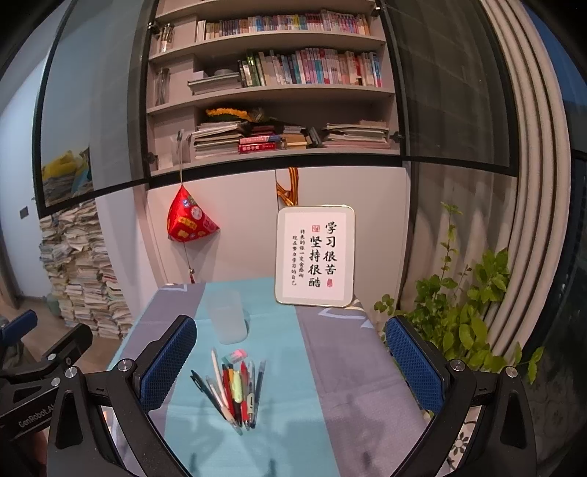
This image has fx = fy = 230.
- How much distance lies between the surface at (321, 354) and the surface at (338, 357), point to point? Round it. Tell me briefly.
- The distance is about 3 cm.
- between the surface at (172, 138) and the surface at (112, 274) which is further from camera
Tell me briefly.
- That would be the surface at (112, 274).
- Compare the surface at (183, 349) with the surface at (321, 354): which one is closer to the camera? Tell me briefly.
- The surface at (183, 349), it seems.
